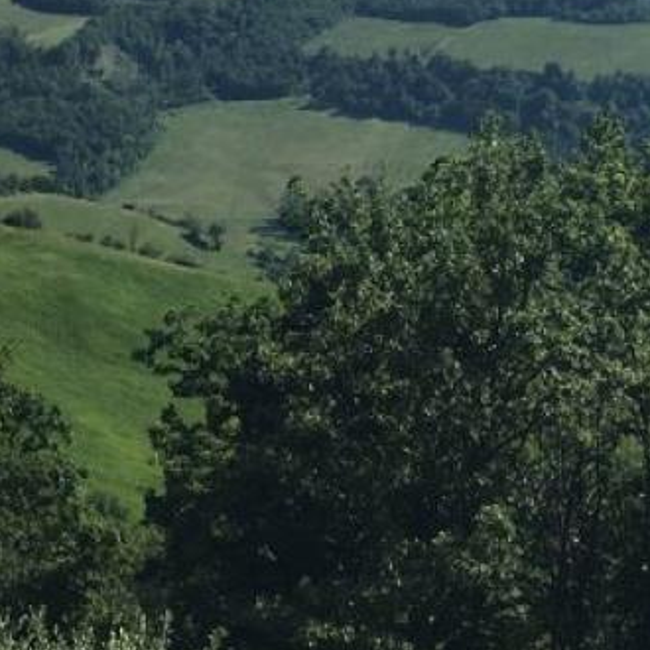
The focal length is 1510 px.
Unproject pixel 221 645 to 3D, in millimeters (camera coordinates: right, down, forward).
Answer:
(-2997, 9235, 43702)

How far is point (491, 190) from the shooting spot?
45.8 metres

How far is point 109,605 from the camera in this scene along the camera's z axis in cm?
5292

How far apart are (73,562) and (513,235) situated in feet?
73.8

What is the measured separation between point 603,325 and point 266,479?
419 inches

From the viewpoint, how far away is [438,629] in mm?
43834

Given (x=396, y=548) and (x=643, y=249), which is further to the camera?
(x=643, y=249)

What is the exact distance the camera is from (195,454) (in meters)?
48.9

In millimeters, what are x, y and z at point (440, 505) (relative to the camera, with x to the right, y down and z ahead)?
(3196, 5048, 42964)

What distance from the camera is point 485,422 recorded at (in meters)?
43.1

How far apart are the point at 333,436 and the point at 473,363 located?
442 centimetres

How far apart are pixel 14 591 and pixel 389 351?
20.1 m

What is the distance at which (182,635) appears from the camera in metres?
44.8

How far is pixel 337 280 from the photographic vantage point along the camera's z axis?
151ft

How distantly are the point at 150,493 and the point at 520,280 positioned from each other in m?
16.6

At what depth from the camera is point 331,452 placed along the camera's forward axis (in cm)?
4315

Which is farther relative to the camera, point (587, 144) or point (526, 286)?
point (587, 144)

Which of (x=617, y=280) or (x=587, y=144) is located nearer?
(x=617, y=280)

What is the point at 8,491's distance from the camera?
197ft

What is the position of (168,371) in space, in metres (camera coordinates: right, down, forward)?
(-5.39, 1.60, 51.81)

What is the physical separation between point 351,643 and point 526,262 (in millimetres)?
11638
